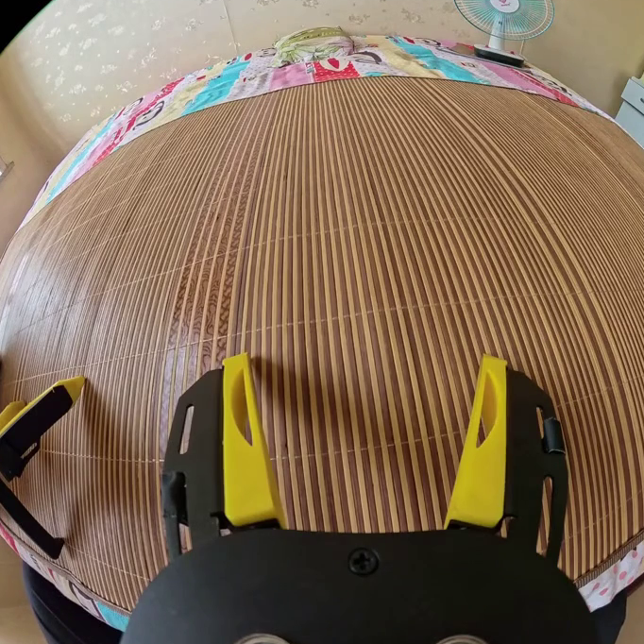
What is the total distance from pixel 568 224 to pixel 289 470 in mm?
321

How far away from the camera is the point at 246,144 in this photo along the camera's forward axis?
308 millimetres

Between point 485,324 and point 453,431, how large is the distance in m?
0.072

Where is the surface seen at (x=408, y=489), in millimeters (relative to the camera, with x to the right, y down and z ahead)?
(43, 86, 114)

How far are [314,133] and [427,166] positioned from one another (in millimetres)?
152

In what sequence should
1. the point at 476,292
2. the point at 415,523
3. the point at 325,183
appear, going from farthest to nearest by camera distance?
the point at 325,183 → the point at 476,292 → the point at 415,523

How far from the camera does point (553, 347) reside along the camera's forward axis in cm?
13.2

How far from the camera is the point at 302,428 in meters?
0.138

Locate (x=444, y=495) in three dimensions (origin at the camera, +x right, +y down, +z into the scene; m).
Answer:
(0.062, 0.089, 0.108)

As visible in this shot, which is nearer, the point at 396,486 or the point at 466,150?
the point at 396,486

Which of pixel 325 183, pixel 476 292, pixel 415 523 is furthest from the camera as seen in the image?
pixel 325 183

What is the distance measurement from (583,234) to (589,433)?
0.647 ft

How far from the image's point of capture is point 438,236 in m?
0.186

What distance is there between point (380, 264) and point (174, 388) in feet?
0.538

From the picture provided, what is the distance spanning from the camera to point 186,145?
0.358m

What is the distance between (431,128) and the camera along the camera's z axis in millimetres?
276

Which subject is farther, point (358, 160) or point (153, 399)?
point (358, 160)

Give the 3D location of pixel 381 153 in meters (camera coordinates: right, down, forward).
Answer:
(0.057, -0.182, 0.251)

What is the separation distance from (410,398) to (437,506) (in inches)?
2.41

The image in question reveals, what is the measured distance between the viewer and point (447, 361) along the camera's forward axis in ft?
0.464

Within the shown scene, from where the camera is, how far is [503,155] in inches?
9.45

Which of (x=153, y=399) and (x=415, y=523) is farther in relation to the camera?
(x=153, y=399)

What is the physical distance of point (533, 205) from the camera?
0.638 feet
